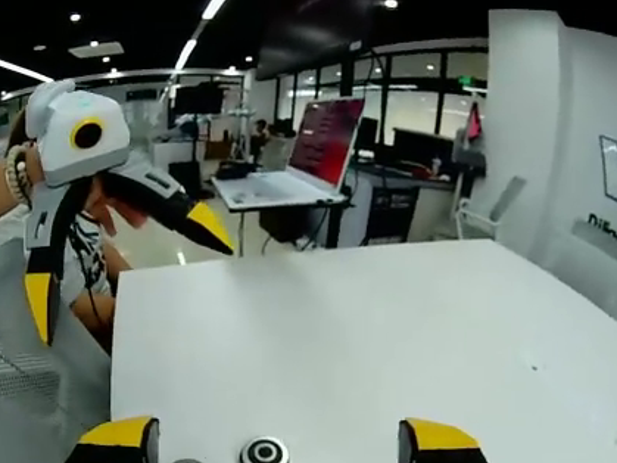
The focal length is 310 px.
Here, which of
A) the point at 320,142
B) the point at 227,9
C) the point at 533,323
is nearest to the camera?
the point at 533,323

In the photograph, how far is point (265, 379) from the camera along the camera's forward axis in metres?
0.328

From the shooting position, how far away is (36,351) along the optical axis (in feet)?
0.651

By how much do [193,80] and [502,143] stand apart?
428.8cm

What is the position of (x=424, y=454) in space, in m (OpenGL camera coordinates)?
(0.052, -0.091, -0.100)

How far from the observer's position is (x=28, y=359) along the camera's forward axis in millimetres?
185

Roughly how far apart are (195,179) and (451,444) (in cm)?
344.7

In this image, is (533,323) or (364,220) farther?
(364,220)

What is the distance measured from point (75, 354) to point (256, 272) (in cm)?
35.4

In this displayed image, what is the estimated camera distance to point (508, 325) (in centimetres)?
49.4

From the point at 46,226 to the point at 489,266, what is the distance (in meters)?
0.915

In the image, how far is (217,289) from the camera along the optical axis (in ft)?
1.617

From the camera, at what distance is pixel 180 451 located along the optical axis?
0.217 metres

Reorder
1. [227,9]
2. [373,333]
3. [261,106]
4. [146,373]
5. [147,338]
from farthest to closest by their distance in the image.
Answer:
[261,106] > [227,9] > [373,333] > [147,338] > [146,373]

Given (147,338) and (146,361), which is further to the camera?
(147,338)

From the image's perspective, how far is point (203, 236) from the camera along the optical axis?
233 millimetres

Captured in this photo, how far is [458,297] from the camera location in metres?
0.572

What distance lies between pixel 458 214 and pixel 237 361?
2.149 meters

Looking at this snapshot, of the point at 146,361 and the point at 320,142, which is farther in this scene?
the point at 320,142

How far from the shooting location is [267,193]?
712 millimetres

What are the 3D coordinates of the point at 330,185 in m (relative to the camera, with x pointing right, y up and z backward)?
(0.050, 0.104, -0.695)

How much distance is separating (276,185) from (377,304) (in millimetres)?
421

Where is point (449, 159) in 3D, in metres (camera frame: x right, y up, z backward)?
(1.226, 0.640, -2.472)
